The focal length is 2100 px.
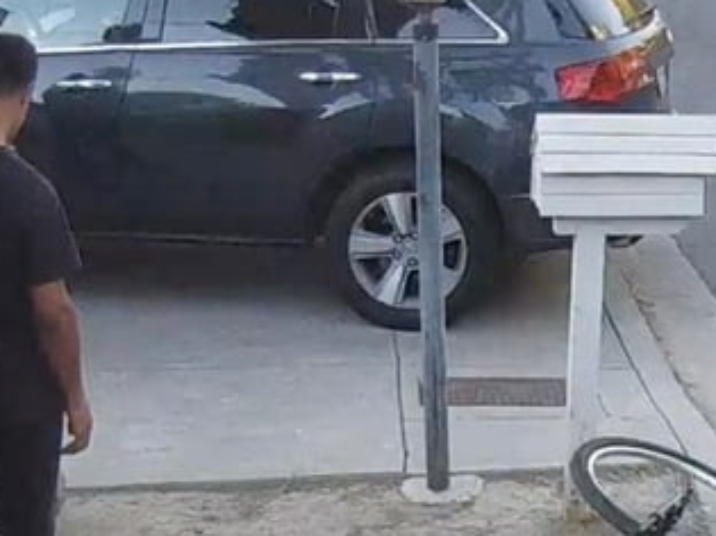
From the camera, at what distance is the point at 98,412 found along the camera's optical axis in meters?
7.76

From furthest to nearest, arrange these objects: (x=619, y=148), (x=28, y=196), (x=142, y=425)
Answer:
1. (x=142, y=425)
2. (x=619, y=148)
3. (x=28, y=196)

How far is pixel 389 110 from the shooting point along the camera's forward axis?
8.49 m

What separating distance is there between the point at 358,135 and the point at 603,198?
2.46 meters

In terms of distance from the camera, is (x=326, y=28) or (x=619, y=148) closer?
(x=619, y=148)

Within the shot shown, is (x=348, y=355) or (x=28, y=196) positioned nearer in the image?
(x=28, y=196)

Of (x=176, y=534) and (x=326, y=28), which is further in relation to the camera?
(x=326, y=28)

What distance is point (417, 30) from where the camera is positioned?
21.4 ft

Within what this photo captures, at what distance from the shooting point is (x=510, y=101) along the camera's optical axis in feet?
27.7

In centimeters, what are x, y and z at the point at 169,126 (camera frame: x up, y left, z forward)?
(59, 78, 871)

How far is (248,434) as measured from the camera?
7456 millimetres

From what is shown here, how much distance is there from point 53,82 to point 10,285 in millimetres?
3955

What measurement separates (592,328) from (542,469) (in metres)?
0.84

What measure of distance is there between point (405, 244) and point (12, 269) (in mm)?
3838

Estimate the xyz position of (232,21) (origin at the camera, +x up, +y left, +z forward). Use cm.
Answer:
(103, 52, 878)

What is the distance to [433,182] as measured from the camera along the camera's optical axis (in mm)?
6715

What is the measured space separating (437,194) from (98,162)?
2.49 metres

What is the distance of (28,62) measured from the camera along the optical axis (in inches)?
195

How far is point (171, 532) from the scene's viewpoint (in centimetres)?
658

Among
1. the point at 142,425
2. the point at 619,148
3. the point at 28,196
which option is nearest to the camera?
the point at 28,196

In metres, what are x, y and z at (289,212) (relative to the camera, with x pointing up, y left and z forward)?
(0.23, 0.28, 8.73)

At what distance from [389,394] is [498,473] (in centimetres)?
94

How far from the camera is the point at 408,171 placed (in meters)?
8.58
